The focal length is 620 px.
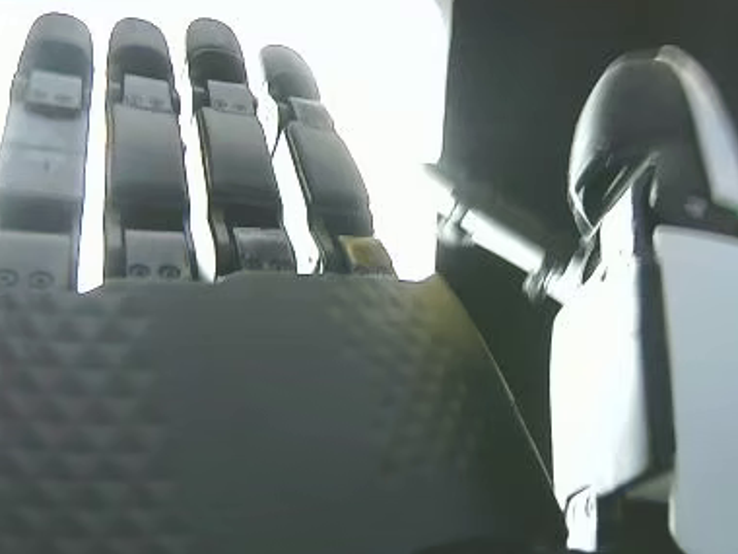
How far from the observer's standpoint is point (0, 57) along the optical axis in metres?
0.361

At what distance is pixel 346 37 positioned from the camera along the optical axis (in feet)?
1.677

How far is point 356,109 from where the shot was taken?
20.98 inches

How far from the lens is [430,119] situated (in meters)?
0.595
